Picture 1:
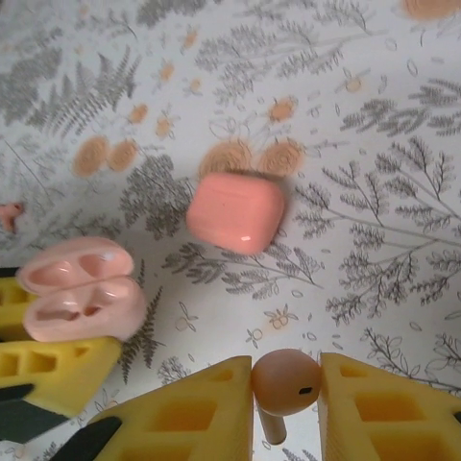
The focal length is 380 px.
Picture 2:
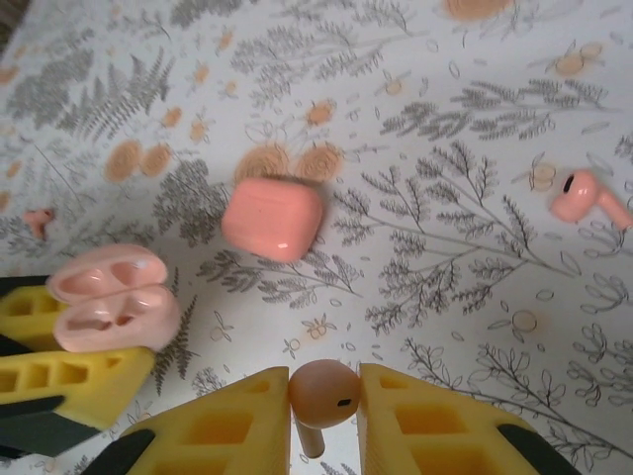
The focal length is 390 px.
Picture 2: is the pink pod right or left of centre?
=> left
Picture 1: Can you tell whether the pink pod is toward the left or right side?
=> left
